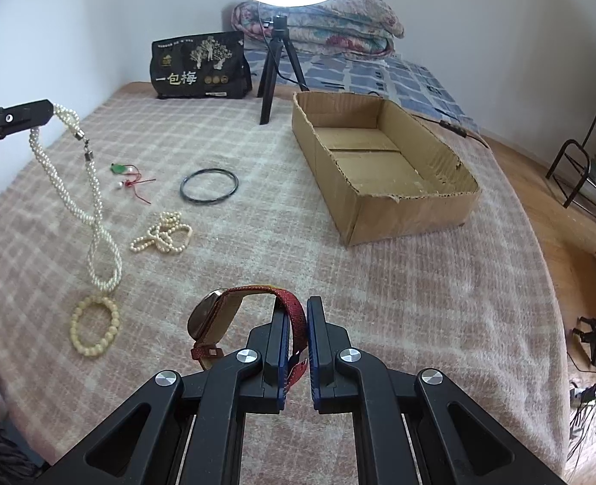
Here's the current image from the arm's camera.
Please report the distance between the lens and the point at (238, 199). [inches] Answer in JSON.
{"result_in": 11.2}
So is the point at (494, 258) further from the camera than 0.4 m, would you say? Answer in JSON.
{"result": false}
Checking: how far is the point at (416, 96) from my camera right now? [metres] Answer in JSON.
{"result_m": 0.681}
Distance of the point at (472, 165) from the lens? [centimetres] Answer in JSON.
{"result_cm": 39.0}
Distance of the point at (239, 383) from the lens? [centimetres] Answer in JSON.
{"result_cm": 6.7}
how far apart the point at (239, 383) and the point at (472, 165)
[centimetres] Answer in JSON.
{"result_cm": 49.9}
